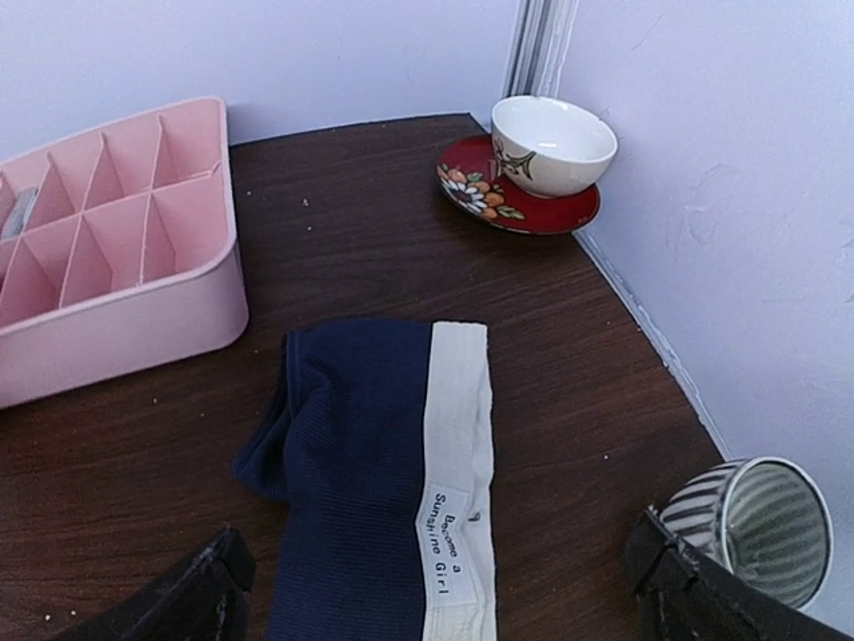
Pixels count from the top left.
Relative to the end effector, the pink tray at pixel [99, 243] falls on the left.
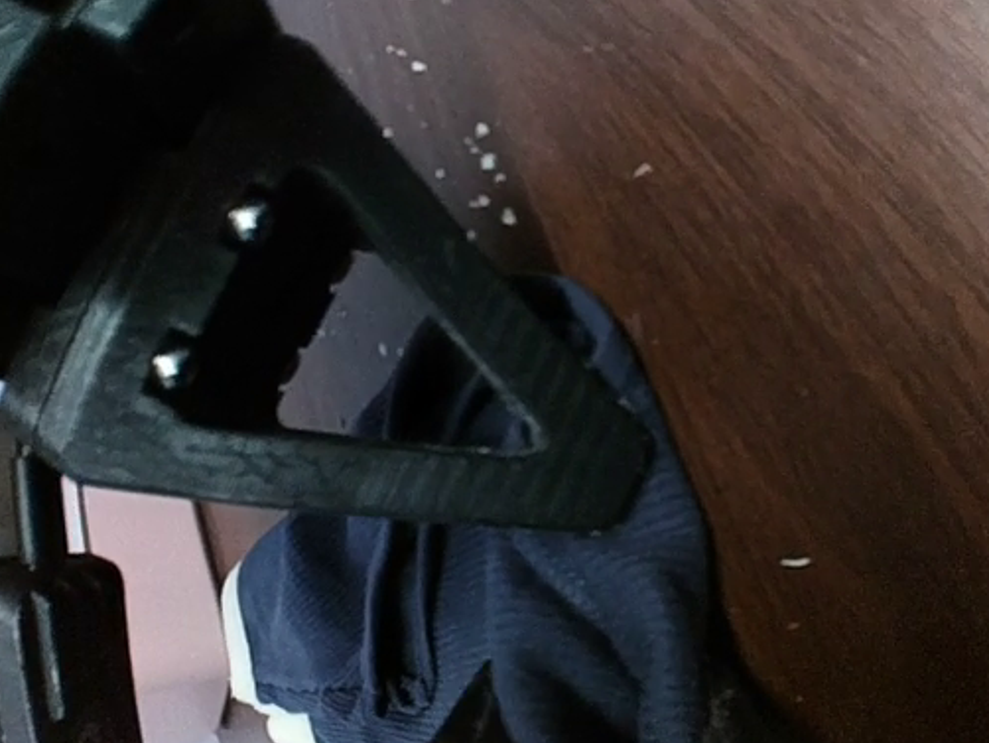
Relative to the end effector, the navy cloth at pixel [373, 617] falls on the left.
